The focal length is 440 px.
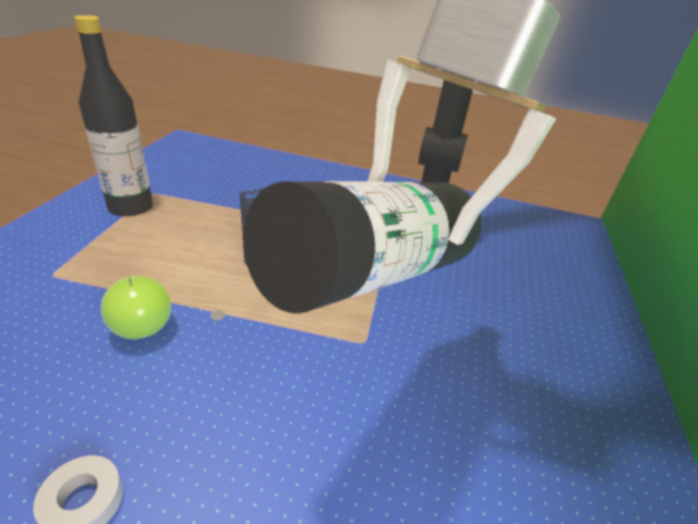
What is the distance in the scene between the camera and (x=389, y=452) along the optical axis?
0.460 m

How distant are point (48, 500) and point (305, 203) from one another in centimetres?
34.9

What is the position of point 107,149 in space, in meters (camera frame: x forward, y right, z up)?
(0.686, -0.379, 0.177)

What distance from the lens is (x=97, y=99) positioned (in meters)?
0.646

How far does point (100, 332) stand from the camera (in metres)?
0.552

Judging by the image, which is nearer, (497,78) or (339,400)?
(497,78)

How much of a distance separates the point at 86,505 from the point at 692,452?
2.052ft

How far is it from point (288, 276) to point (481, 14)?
0.234 metres

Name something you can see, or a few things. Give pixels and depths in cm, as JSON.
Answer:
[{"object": "bottle", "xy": [349, 238], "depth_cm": 27.1}]

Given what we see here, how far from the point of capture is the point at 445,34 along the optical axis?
0.335 m

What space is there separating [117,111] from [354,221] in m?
0.559

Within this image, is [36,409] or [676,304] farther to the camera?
[676,304]

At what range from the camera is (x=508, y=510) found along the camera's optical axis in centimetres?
42.4

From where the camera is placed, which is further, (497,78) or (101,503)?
(101,503)

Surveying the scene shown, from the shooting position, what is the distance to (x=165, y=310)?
0.535 metres

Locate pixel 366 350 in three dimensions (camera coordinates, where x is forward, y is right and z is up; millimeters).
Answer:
(569, 23, -116)

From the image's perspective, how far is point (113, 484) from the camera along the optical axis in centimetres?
39.1

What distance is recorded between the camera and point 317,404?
0.498 m
